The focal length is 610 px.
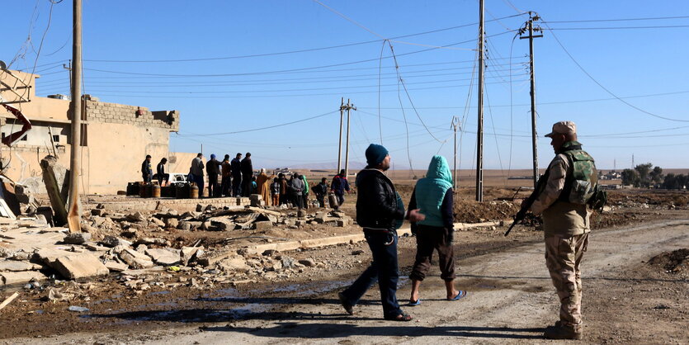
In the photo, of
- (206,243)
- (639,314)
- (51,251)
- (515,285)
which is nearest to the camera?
(639,314)

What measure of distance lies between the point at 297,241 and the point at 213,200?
995 cm

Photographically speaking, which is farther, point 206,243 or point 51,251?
point 206,243

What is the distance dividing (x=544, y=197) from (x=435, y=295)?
251cm

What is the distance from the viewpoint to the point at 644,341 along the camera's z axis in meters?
5.53

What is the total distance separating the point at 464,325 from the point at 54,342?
150 inches

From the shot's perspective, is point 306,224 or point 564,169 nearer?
point 564,169

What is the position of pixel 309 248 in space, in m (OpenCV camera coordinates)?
(-0.77, 1.65, 13.15)

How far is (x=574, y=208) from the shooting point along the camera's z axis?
5617mm

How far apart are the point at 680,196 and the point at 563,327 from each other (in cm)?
4570

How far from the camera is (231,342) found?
212 inches

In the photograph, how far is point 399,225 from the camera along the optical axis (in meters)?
6.20

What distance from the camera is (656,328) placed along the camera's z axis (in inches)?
235

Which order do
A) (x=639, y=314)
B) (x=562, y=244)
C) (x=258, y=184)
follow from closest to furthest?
1. (x=562, y=244)
2. (x=639, y=314)
3. (x=258, y=184)

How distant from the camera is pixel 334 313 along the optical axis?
659 cm

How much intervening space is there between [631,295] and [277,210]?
14.3m

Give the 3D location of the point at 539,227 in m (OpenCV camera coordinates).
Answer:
(6.02, 1.70, 18.83)

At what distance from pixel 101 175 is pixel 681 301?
2837 centimetres

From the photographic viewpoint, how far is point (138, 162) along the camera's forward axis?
1278 inches

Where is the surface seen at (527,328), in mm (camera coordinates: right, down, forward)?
(1783, 1522, 5930)

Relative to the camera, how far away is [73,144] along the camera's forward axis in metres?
13.1

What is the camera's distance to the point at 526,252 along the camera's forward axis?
12.1 meters

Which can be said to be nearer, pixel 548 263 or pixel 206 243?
pixel 548 263
